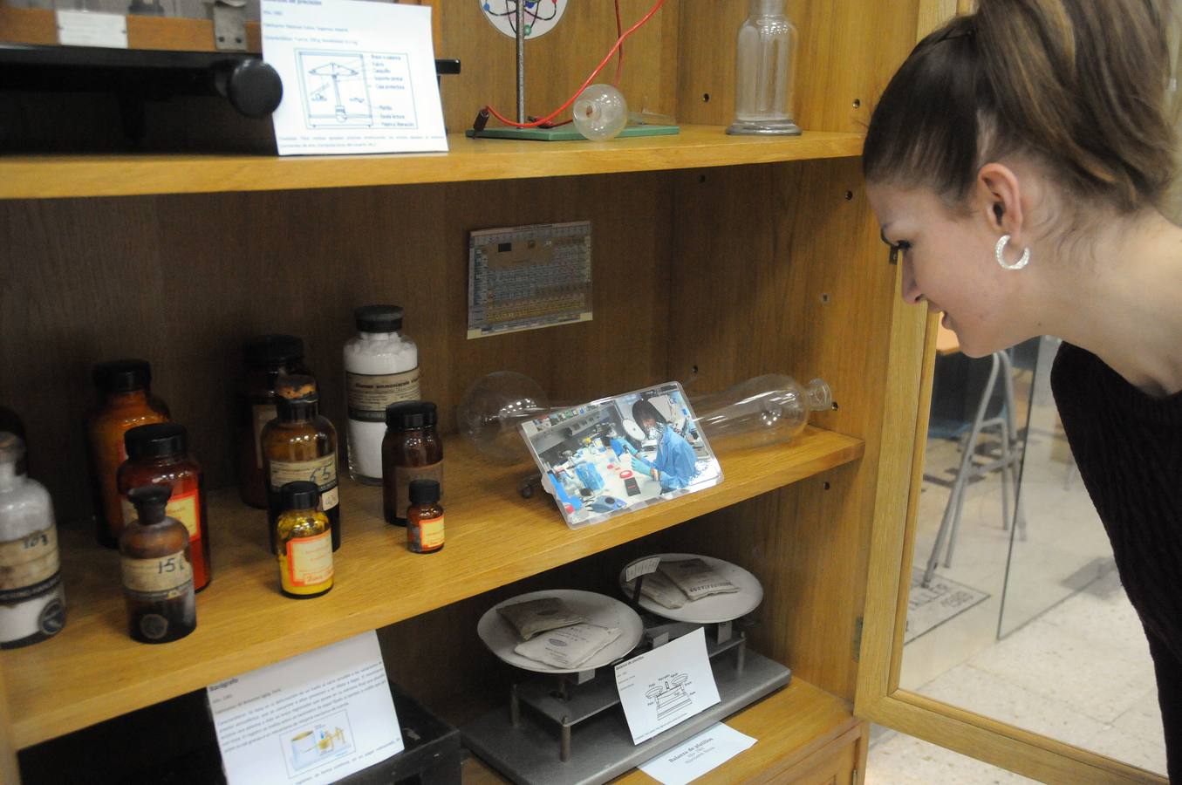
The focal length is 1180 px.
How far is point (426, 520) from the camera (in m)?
1.028
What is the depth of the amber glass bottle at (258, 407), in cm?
113.9
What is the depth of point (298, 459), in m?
0.993
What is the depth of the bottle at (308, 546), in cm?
95.2
